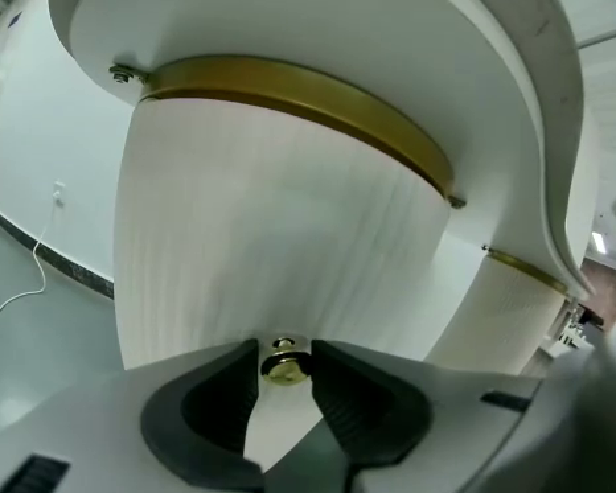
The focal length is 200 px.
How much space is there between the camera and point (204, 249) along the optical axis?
85mm

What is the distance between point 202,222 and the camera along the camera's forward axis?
0.08m

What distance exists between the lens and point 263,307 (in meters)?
0.10

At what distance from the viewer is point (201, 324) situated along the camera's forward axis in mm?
95

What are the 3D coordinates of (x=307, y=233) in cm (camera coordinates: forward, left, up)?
(10.1, 0.0, 0.7)

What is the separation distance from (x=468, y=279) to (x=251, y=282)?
724mm

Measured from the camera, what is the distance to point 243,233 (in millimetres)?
87

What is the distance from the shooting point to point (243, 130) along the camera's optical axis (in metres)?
0.07

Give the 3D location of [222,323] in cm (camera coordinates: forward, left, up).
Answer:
(9.5, 4.4, -4.1)

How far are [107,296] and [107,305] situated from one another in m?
0.05

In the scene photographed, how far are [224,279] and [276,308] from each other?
30mm

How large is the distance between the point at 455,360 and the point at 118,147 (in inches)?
54.26

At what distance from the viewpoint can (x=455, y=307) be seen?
0.57 meters

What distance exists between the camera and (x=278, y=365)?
0.09m

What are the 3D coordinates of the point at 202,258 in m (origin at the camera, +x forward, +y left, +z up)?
(0.086, 0.050, -0.006)

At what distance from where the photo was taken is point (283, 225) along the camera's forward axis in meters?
0.09
